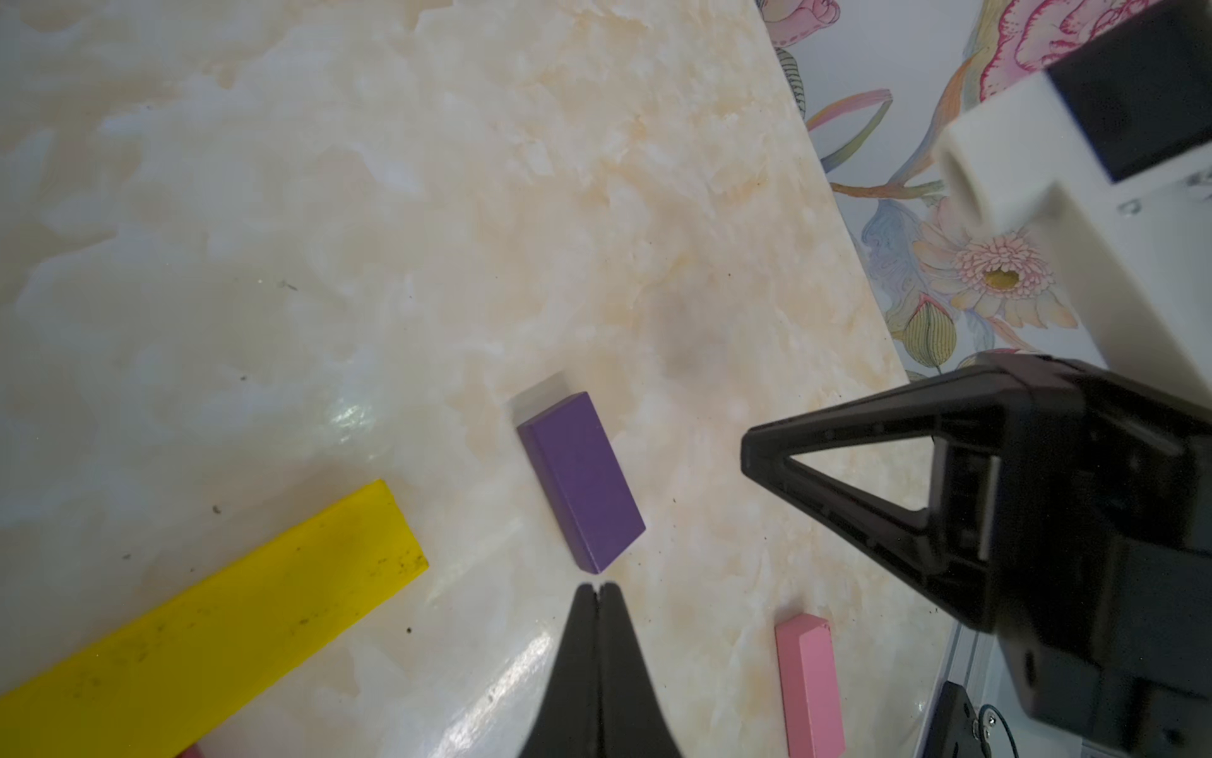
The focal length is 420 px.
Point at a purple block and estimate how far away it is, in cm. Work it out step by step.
Pixel: (574, 462)
Endpoints: (550, 407), (617, 556)
Apparent size = sqrt((617 - 550)^2 + (556 - 407)^2) = 163 px
Physical size ≈ 6.1 cm
Distance = focal length * physical size / apparent size = 420 * 6.1 / 163 = 15.7 cm
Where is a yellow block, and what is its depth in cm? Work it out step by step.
Pixel: (145, 690)
Endpoints: (179, 595), (242, 705)
Apparent size = sqrt((242 - 179)^2 + (705 - 595)^2) = 127 px
Physical size ≈ 2.9 cm
Distance = focal length * physical size / apparent size = 420 * 2.9 / 127 = 9.6 cm
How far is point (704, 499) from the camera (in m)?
0.22
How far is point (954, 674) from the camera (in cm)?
32.8
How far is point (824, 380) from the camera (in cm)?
29.7
